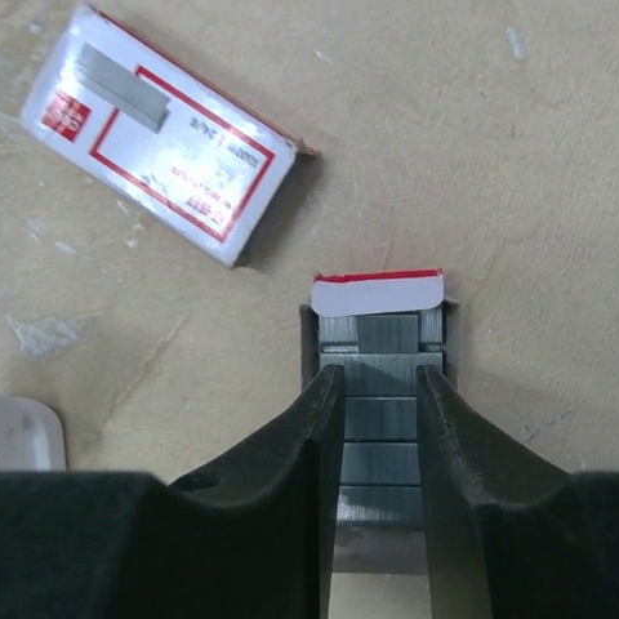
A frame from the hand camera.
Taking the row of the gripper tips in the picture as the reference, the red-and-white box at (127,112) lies above it.
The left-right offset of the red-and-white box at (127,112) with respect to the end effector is 65 mm left.
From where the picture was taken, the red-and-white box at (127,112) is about 144 mm away.
